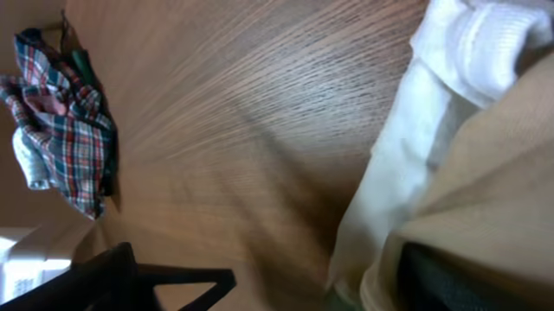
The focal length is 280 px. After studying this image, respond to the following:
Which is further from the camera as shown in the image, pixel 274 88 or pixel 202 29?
pixel 202 29

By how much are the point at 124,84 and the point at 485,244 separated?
0.377 metres

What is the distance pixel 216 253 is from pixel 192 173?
8.3cm

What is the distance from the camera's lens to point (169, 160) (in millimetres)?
302

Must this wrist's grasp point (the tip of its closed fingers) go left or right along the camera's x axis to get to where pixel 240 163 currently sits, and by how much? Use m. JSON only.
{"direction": "left", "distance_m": 0.025}

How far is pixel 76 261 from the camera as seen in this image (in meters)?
0.122

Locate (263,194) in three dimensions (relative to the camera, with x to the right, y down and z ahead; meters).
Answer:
(-0.008, 0.028, 0.198)

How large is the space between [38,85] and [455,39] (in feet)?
1.832

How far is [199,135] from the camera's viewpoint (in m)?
0.242

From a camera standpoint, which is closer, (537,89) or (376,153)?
(537,89)

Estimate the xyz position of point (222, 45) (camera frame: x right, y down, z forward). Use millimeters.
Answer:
(-34, -74, 188)

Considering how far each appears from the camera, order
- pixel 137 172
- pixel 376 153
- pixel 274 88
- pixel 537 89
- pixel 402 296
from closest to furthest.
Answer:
1. pixel 537 89
2. pixel 402 296
3. pixel 376 153
4. pixel 274 88
5. pixel 137 172

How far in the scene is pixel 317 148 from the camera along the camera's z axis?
0.502ft

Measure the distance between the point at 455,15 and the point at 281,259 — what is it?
0.570 ft

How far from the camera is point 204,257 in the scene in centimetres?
30.2

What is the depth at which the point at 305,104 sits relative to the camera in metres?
0.151

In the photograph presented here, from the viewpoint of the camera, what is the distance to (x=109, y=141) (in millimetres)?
426

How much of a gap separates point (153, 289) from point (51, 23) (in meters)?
0.514

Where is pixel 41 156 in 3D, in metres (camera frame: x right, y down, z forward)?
(-0.381, 0.003, 0.454)

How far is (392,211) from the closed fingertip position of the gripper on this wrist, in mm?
60

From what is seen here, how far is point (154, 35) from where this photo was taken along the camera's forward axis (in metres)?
0.254

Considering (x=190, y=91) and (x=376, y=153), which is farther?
(x=190, y=91)

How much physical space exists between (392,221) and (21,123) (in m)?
0.550

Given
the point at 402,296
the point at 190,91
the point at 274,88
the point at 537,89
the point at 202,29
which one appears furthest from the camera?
the point at 190,91

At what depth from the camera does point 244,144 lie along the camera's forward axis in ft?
0.652

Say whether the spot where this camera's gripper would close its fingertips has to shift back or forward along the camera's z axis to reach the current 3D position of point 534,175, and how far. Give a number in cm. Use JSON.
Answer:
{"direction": "back", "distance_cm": 1.9}

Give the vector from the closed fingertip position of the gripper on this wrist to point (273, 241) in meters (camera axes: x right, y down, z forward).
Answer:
(0.000, 0.028, 0.109)
